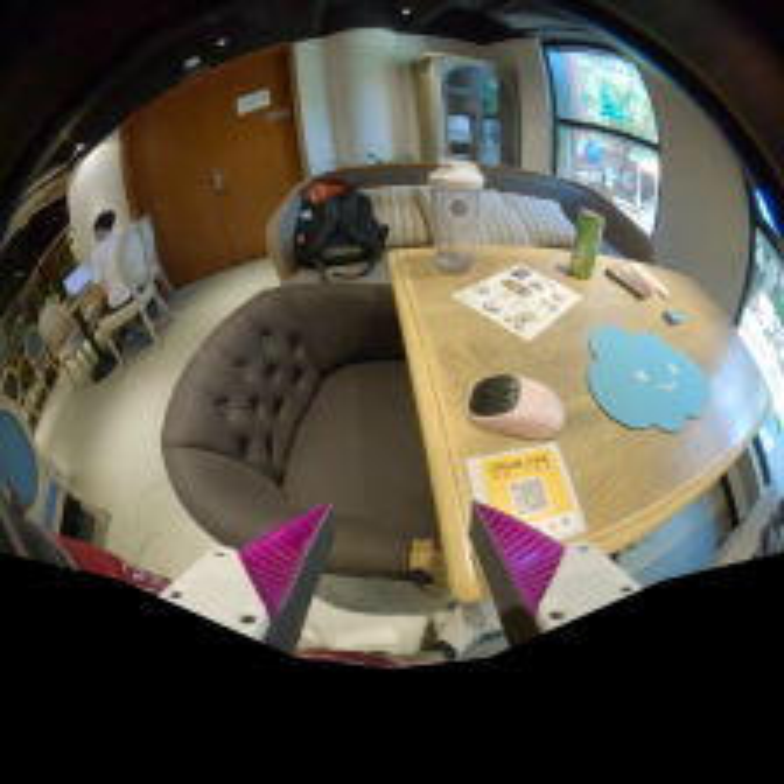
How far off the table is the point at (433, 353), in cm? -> It's 0.0 centimetres up.
